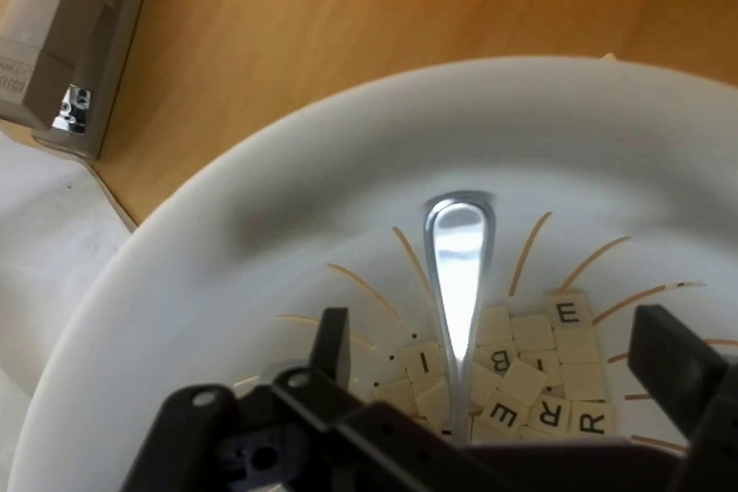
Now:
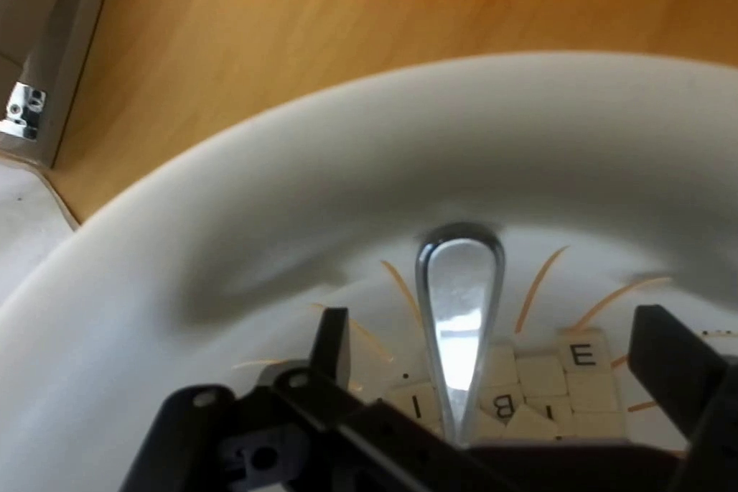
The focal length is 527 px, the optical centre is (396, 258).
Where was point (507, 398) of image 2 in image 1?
[503, 353]
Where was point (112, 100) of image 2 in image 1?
[149, 98]
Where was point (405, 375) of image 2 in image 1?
[413, 335]
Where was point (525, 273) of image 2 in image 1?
[516, 240]
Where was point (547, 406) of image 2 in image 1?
[538, 360]
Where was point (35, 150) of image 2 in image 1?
[83, 143]
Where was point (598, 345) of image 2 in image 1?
[580, 304]
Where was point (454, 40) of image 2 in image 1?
[453, 39]
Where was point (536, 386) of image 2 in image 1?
[528, 342]
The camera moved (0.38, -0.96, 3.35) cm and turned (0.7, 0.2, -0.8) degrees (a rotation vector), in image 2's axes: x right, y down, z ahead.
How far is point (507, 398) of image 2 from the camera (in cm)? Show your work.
Match in image 1: (503, 353)
Lens distortion: small
Corrected for the turn = (503, 353) rotated by (-0.7, -0.2, 0.8) degrees = (500, 361)
Parallax in y = 361 - 398 = -37 px
Pixels from centre = 361 - 258 = 103 px
Depth = (focal length · move down - pixels from centre · move ahead) / parallax = (527 · (-0.96) - 103 · 3.35) / (-37) = (-505.92 - 345.05) / (-37) = -850.97 / (-37) = 23.0 cm
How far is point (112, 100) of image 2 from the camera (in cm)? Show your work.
Match in image 1: (149, 98)
Lens distortion: small
Corrected for the turn = (149, 98) rotated by (-0.7, -0.2, 0.8) degrees = (150, 101)
Parallax in x = 150 - 112 = 38 px
Pixels from centre = 150 - 396 = -246 px
Depth = (focal length · move right - pixels from centre · move ahead) / parallax = (527 · 0.38 - (-246) · 3.35) / 38 = (200.26 - (-824.1)) / 38 = 1024.36 / 38 = 27.0 cm
